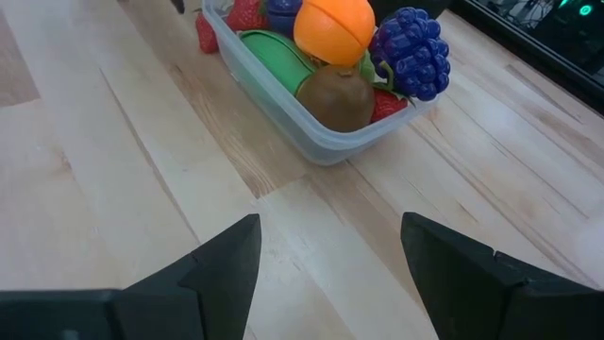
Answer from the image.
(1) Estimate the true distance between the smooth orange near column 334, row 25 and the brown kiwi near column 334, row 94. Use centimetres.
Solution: roughly 4.3 cm
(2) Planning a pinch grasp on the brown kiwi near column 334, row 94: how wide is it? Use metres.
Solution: roughly 0.046 m
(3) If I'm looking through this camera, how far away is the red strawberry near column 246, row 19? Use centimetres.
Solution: roughly 23.8 cm
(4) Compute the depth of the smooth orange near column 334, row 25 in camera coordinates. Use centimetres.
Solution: roughly 18.6 cm
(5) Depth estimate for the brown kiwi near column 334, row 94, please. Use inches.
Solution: roughly 7.3 in
